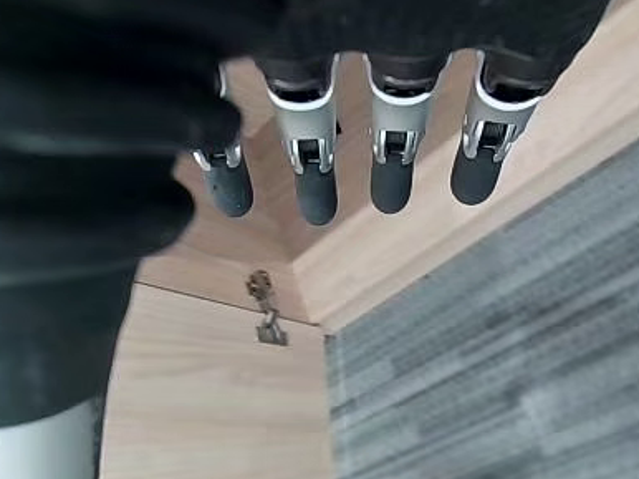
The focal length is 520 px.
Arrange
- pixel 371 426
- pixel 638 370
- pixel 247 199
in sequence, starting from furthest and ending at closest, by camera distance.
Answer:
1. pixel 371 426
2. pixel 638 370
3. pixel 247 199

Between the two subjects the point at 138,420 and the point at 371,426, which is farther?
the point at 371,426

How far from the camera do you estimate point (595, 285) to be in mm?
596

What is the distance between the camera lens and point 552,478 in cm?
56.0

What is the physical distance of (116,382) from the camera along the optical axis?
45.1cm

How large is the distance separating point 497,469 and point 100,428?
0.62m

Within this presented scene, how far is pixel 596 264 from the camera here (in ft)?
1.97

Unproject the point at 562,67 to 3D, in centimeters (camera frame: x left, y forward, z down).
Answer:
(-4.6, 10.9, -3.2)

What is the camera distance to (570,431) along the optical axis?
1.852ft

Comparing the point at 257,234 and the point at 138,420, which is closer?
the point at 138,420

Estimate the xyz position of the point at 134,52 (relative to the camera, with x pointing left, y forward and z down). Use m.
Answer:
(0.016, 0.048, -0.016)

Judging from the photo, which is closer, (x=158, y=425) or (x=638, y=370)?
(x=158, y=425)

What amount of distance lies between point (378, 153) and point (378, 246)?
1.727ft

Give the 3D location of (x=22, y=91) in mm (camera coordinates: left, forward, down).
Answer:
(23, 41, -11)

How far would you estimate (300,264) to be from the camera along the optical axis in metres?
0.76

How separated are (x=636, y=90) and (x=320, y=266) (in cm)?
40.1

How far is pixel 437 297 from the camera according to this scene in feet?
2.27

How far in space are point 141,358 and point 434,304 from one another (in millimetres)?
386

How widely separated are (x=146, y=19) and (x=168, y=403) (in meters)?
0.49

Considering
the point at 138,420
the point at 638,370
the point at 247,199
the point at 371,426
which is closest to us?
the point at 247,199

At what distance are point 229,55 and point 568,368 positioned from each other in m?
0.62

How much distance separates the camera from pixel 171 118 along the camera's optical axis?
55 millimetres

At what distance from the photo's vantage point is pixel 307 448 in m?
0.65
